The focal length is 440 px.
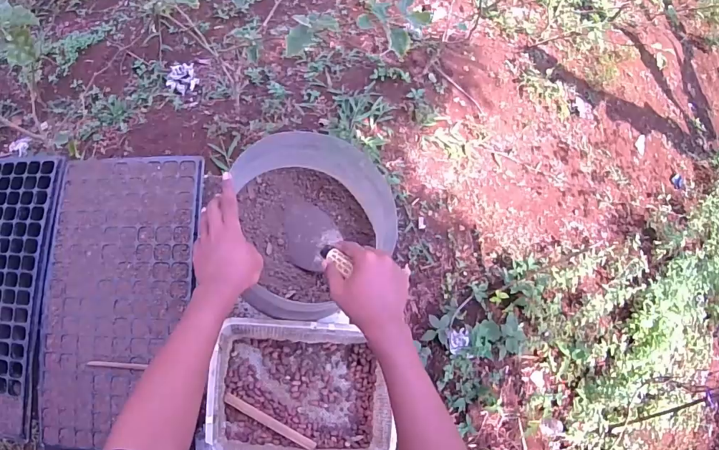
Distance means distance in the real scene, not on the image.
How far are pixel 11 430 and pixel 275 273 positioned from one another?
1.765 ft

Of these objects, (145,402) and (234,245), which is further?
(234,245)

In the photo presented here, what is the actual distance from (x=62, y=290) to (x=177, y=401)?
0.417 meters

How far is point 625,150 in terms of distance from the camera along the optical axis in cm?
223.4

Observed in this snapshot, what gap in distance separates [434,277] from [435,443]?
48.70 inches

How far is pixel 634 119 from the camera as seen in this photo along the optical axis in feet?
7.804

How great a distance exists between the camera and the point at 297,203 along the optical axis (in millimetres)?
694

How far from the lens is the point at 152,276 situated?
2.141ft

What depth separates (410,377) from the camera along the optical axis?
443mm

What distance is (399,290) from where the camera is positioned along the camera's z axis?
494 millimetres

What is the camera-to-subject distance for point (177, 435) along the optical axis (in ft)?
1.119

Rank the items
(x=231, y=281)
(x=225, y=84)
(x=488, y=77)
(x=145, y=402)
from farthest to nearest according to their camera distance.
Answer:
(x=488, y=77), (x=225, y=84), (x=231, y=281), (x=145, y=402)

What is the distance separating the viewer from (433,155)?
179.8 centimetres

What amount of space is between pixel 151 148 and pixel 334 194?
3.437 feet

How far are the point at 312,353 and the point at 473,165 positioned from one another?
4.530ft

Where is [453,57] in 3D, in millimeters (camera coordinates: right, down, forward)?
(478, -811, 2003)

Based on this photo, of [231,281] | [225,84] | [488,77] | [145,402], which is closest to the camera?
[145,402]

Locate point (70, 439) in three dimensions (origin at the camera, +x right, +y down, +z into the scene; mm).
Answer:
(-451, 338, 524)

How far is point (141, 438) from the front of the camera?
1.016ft

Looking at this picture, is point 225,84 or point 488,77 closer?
point 225,84

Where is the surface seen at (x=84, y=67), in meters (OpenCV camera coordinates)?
(-1.219, -0.778, 1.652)

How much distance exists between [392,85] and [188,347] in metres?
1.627
